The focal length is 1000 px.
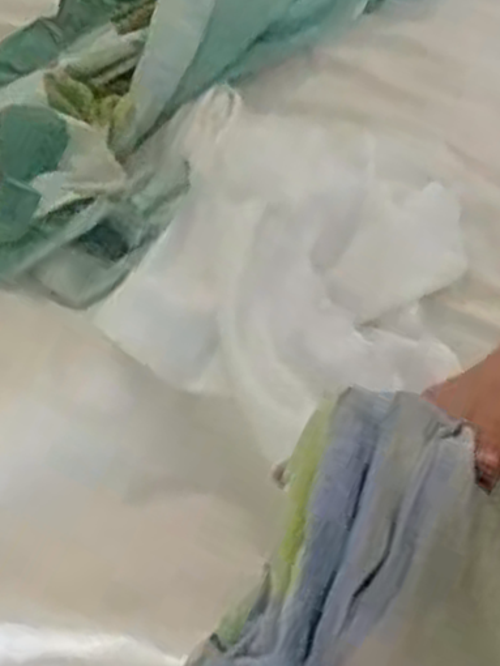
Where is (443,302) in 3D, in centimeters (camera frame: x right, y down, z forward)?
(15.8, -2.7, 83.8)

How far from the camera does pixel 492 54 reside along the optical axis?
92.5cm

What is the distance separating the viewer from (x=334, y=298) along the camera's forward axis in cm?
82.8

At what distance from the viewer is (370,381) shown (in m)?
0.806

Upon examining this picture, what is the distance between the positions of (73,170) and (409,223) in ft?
0.986

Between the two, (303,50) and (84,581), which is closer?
(84,581)

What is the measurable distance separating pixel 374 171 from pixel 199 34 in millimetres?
207

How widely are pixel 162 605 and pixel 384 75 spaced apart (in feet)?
1.696

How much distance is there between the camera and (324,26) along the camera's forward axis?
0.964m

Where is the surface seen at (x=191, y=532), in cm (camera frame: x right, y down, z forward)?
(-4.5, 14.8, 76.5)

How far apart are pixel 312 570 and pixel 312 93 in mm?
664

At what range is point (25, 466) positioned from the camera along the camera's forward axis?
0.766 meters

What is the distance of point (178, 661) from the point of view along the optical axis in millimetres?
715

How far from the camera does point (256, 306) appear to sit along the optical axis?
81.5 centimetres

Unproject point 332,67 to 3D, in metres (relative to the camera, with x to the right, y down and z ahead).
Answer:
(0.078, -0.254, 0.941)

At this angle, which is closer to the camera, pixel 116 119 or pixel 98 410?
pixel 98 410

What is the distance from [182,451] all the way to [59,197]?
262mm

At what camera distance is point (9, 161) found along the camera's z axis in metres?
0.880

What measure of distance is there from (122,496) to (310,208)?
0.940 feet

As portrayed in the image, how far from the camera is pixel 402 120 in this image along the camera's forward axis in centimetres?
91.9
